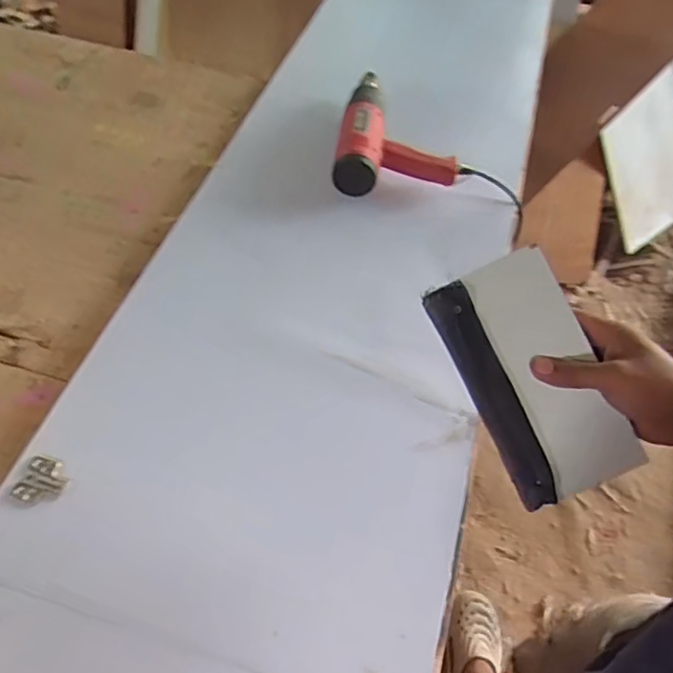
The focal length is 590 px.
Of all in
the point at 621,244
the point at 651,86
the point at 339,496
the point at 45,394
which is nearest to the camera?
the point at 339,496

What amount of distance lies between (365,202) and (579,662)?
0.691m

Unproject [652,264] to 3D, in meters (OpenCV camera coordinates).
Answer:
(1.130, -0.256, 2.095)

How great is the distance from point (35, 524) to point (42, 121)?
0.768m

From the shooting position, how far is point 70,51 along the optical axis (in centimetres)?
118.5

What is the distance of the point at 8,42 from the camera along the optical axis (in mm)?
1226

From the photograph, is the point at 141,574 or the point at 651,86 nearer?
the point at 141,574

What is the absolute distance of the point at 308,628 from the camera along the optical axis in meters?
0.562

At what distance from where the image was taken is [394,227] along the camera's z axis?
0.934 meters

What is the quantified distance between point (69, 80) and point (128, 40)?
1.528 meters

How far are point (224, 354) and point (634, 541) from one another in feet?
4.404

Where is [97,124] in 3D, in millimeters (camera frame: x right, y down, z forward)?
(-433, -384, 1064)

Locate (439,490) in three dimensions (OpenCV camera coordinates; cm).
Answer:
(11.3, 16.9, 64.3)

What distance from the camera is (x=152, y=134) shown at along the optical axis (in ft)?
3.450

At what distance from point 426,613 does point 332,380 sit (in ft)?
0.899

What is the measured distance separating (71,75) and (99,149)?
229 mm

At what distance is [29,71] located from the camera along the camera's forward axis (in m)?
1.167

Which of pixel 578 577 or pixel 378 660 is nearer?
pixel 378 660

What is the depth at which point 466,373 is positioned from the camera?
0.528 metres

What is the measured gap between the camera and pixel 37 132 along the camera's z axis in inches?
40.43

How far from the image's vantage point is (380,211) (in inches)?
36.17

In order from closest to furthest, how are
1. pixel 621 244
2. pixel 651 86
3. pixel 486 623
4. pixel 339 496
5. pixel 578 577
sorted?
pixel 339 496
pixel 486 623
pixel 578 577
pixel 651 86
pixel 621 244

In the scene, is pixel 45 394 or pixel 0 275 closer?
pixel 45 394
